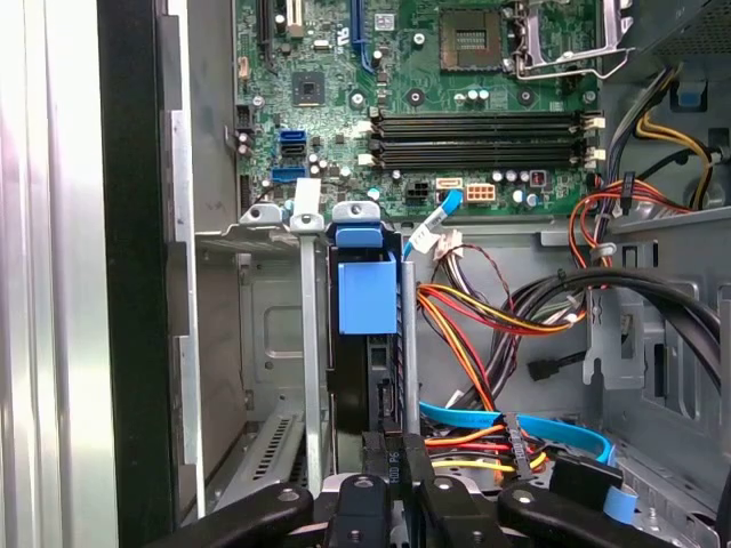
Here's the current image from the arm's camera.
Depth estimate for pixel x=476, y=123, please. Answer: approximately 30.2 centimetres
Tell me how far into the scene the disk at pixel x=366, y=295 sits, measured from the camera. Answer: approximately 16.6 centimetres
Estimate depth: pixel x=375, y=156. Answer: approximately 29.9 centimetres
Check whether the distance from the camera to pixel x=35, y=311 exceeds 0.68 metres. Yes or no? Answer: no
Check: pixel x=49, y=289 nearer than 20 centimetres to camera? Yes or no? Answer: no
